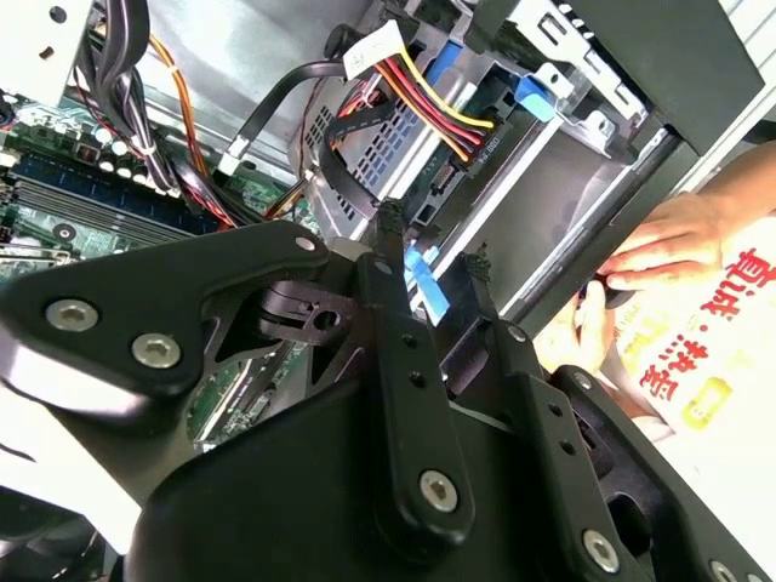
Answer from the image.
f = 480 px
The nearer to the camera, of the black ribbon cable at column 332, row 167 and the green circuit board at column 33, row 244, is the black ribbon cable.
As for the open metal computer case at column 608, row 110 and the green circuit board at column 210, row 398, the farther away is the green circuit board.
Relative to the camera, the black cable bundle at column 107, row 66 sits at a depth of 6.8 inches.
